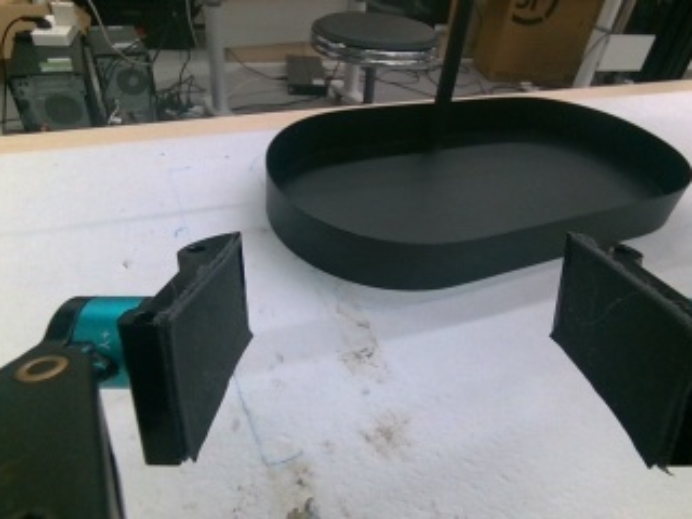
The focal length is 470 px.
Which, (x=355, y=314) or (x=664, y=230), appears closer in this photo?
(x=355, y=314)

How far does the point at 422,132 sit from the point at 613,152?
0.155m

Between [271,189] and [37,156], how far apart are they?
175 millimetres

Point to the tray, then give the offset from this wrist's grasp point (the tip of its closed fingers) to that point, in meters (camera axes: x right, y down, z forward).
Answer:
(476,195), offset (0.075, -0.050, 0.200)

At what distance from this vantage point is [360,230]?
272 millimetres

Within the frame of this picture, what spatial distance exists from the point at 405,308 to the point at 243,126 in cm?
22.8

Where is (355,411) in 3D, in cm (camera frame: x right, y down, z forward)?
(0.4, 5.9, 18.2)

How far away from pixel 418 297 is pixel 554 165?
19.9 centimetres

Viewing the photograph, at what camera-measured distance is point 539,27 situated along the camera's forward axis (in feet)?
7.653

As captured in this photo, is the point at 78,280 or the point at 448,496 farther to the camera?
the point at 78,280

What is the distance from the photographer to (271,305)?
0.728 feet

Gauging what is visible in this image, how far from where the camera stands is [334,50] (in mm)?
1051

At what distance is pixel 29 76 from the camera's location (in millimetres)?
1145

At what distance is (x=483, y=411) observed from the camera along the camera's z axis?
185mm

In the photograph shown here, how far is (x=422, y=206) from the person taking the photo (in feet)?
0.978

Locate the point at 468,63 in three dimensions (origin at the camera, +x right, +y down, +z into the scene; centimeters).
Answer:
(69.5, -111.2, 263.7)

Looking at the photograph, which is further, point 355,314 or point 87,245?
point 87,245

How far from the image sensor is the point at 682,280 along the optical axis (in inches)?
10.27
